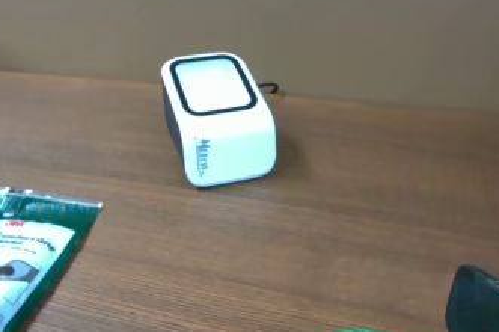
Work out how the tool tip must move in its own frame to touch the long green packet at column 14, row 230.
15.4 centimeters to the left / 17.0 centimeters down / 23.0 centimeters forward
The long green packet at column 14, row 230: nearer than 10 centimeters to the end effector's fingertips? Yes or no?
No
